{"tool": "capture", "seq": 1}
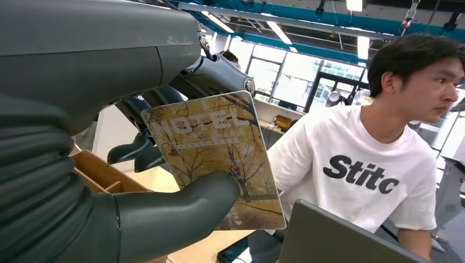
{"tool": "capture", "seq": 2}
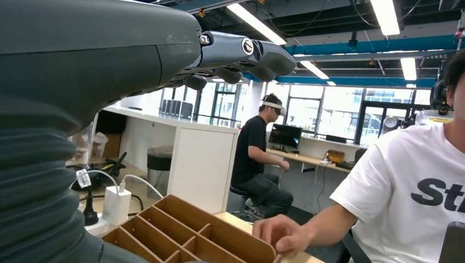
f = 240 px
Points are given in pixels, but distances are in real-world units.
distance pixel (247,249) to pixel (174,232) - 0.1 metres.
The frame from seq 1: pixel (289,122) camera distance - 2.6 metres.
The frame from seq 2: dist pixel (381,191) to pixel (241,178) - 1.4 metres.
